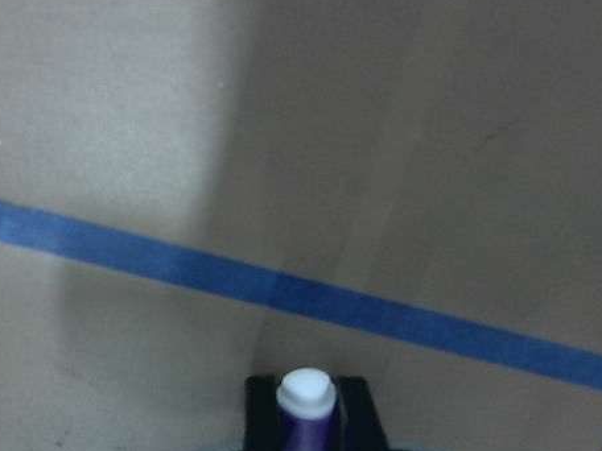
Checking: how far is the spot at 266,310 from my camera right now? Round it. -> ~15 cm.
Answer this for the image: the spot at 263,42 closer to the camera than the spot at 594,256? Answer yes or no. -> Yes.
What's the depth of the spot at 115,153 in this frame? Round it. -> ~13 cm.
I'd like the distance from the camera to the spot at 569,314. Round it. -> ~16 cm.
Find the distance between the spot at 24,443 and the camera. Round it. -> ~16 cm.
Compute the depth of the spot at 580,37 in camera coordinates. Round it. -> ~14 cm.
